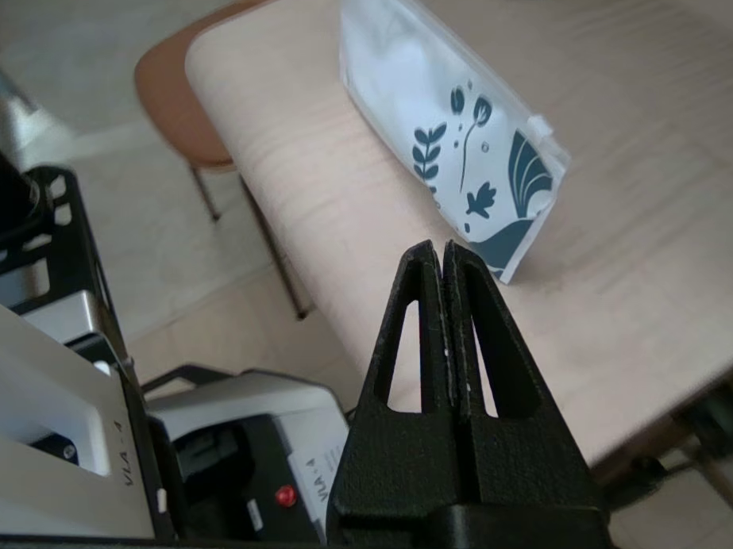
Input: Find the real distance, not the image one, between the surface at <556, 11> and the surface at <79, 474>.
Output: about 50.8 cm
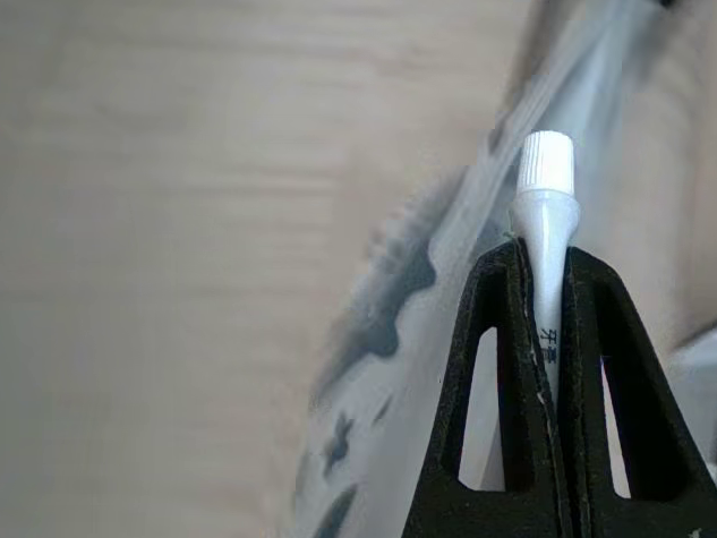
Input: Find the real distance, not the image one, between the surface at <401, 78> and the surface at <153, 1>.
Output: about 11.2 cm
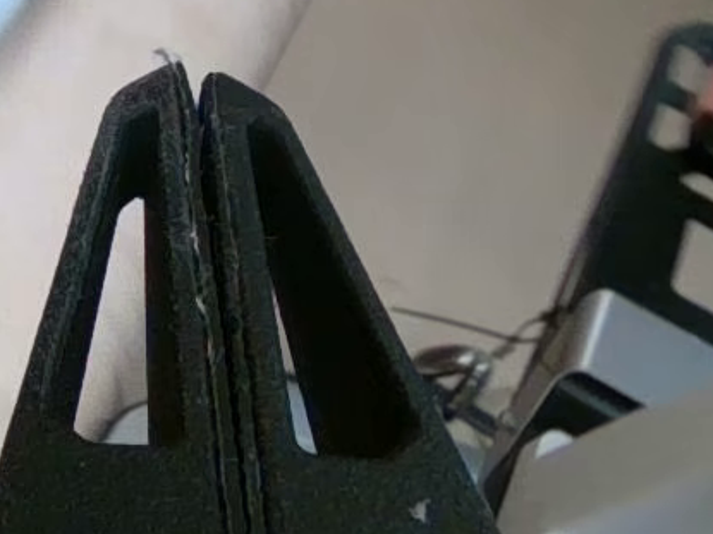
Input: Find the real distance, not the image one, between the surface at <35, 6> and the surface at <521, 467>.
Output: about 33.5 cm
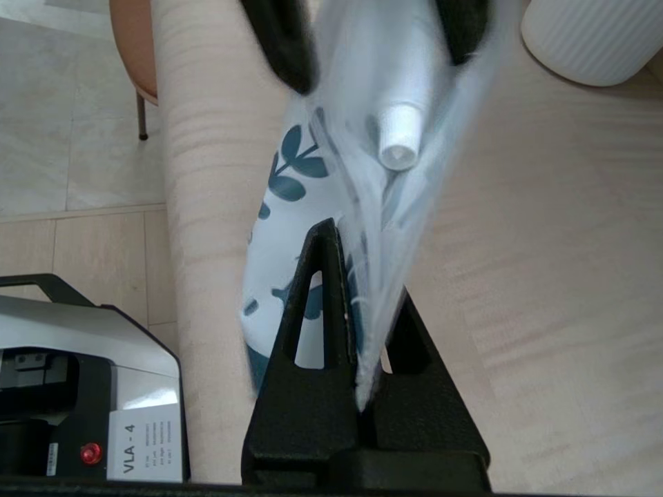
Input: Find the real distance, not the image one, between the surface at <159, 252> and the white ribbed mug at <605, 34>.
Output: about 96.9 cm
